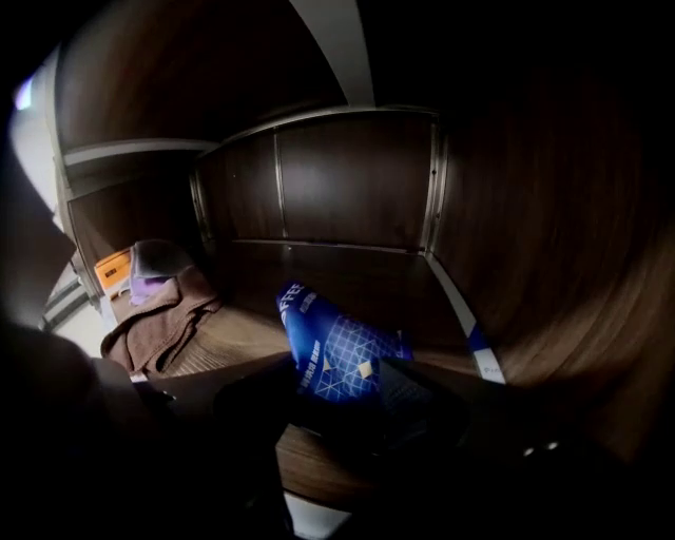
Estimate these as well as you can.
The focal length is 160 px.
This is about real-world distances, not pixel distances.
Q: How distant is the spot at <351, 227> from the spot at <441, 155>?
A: 27.0 cm.
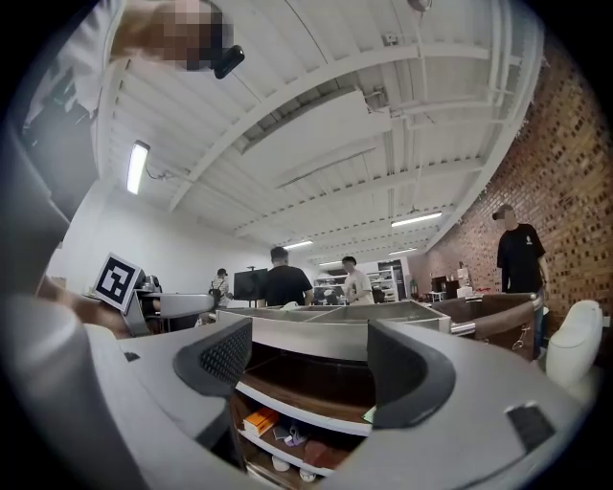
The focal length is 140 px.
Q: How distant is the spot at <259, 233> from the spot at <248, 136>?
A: 300.6 cm.
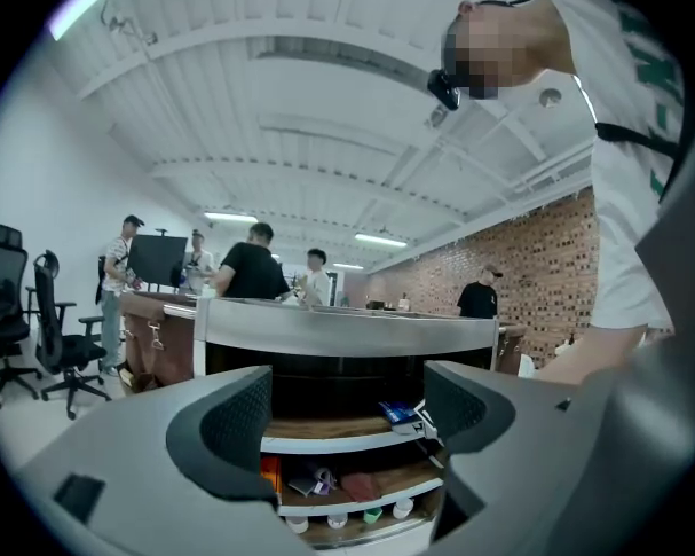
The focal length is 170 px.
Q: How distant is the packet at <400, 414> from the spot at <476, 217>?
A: 368.0 cm.
